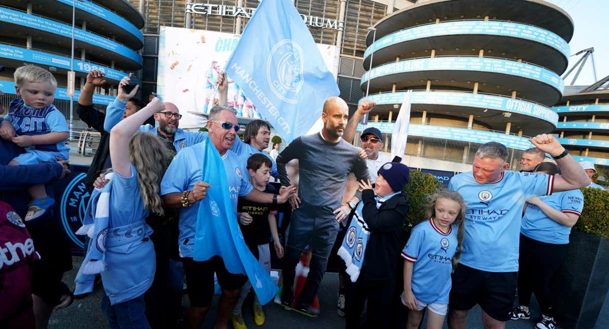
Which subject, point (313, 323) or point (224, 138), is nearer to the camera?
point (224, 138)

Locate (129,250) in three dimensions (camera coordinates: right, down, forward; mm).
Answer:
(-1325, 652, 1974)

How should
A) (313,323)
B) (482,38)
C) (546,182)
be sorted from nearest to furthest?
(546,182) → (313,323) → (482,38)

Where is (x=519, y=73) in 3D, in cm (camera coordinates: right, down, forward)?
(1869, -786, 2259)

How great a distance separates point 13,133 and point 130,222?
48.1 inches

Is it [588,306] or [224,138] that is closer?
[224,138]

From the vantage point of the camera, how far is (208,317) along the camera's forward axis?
2.99m

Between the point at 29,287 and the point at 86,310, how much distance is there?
2.20 m

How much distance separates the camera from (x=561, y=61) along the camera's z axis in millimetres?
25547

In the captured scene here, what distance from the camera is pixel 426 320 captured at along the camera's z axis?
334cm

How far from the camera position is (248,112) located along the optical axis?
29.3 meters

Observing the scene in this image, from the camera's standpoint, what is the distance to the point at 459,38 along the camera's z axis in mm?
24500

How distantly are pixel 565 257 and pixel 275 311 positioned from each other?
12.5 feet

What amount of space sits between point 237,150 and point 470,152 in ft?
88.7

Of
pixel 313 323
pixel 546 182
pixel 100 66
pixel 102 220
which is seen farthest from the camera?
pixel 100 66

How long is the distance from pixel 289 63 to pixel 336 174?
4.73 ft

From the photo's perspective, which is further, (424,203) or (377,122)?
(377,122)

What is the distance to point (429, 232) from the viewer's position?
247 cm

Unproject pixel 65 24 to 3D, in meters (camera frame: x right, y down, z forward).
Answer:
(-23.21, -13.64, 25.31)

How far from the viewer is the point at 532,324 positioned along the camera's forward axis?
11.4 feet

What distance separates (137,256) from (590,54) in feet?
289

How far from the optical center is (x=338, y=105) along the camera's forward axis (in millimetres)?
2840

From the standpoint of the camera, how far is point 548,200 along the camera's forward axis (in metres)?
3.26
